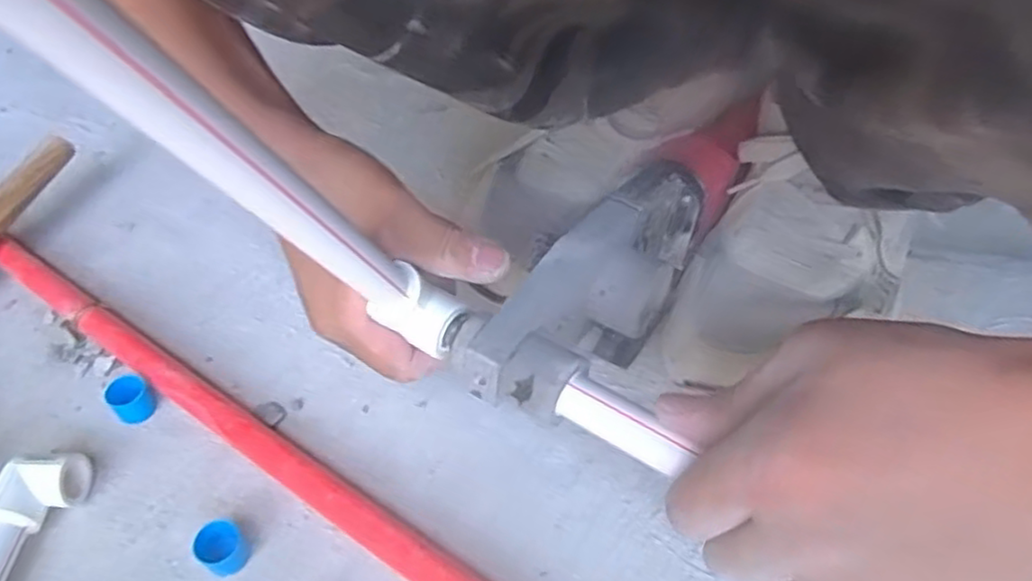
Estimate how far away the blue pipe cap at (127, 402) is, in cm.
41.2
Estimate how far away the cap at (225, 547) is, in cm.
34.8
